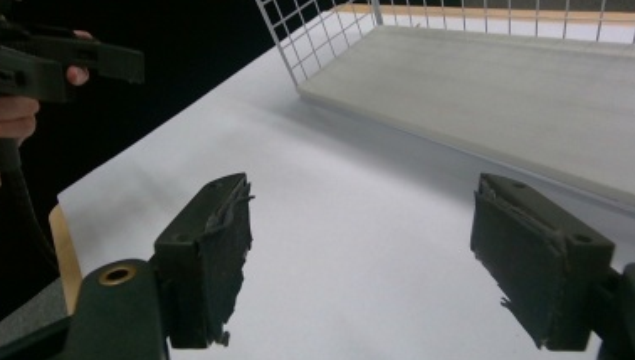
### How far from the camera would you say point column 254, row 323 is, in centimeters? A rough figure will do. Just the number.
25

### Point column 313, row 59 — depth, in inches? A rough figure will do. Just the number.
20

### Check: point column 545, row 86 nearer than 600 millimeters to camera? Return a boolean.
True

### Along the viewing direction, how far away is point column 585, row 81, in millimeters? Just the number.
274

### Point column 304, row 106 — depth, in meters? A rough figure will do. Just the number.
0.43

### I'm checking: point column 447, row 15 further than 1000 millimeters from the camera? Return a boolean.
False

